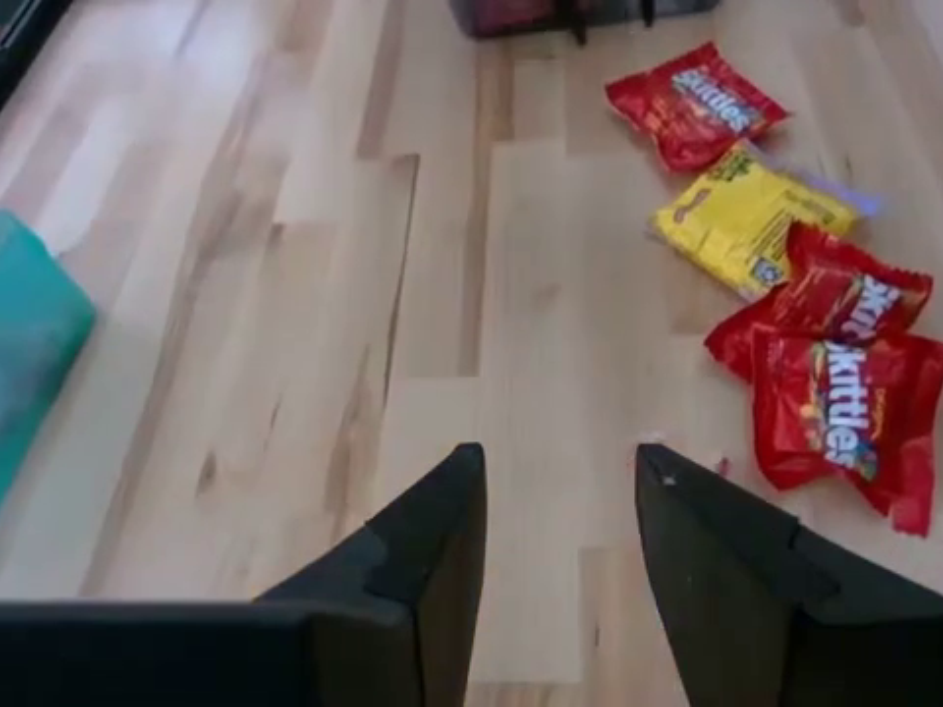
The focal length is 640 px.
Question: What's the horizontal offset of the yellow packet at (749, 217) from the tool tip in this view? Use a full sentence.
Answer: The lateral move that lines the hand up with the yellow packet at (749, 217) is 101 millimeters to the right.

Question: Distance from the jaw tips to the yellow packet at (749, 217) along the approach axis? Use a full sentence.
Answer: To be level with the yellow packet at (749, 217), the gripper must still advance 198 millimeters.

